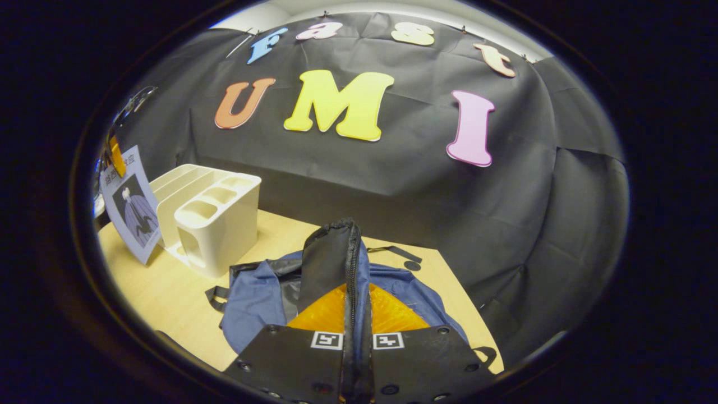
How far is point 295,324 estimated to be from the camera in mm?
80

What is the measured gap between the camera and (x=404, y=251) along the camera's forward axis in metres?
0.59

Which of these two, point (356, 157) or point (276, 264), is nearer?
point (276, 264)

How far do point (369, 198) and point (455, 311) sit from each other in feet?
1.47

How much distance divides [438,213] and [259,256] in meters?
0.56

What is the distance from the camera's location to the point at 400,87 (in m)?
0.45

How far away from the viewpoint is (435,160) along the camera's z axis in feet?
1.66

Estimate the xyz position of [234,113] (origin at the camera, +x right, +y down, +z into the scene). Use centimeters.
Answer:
(-50.7, -49.9, 51.1)

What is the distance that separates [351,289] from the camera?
0.12 meters

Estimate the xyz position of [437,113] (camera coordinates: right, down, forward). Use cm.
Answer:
(25.5, -37.9, 45.1)

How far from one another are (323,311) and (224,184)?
0.44m

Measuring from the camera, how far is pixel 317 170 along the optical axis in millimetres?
580

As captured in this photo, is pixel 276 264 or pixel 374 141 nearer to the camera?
pixel 276 264

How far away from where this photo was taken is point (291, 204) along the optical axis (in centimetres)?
64.6

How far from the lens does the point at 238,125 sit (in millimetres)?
536

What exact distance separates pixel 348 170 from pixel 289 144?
24.0cm
